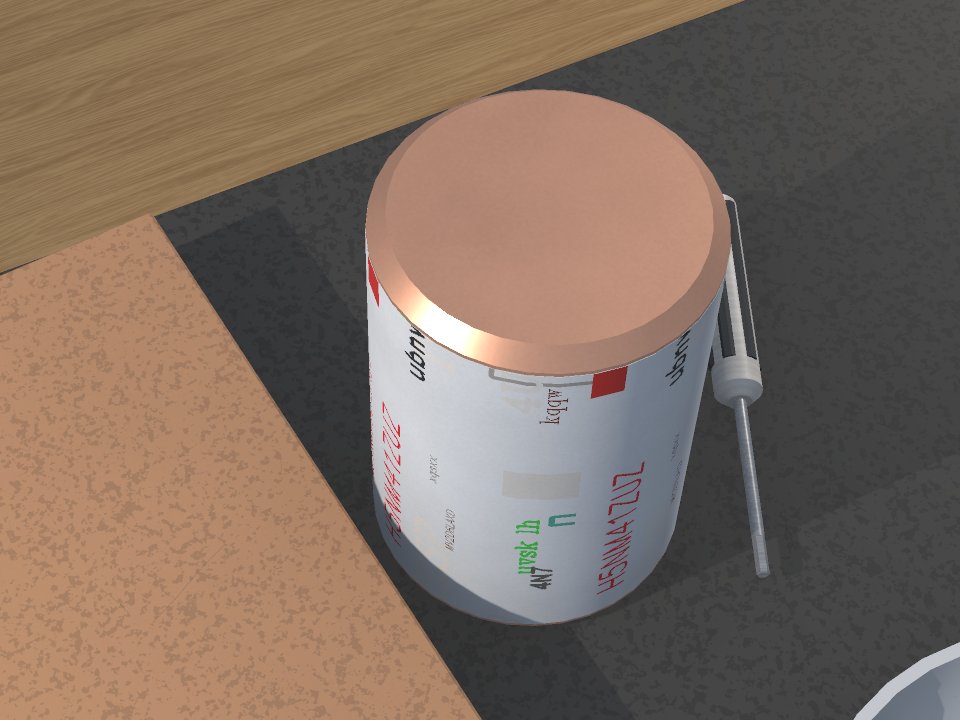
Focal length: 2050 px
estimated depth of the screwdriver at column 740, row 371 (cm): 51.0
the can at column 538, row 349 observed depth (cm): 39.3
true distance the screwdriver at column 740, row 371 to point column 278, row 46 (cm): 136.8
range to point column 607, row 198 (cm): 41.4
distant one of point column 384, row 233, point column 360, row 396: point column 360, row 396
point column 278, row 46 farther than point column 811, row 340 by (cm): 129.4
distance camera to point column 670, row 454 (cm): 44.1
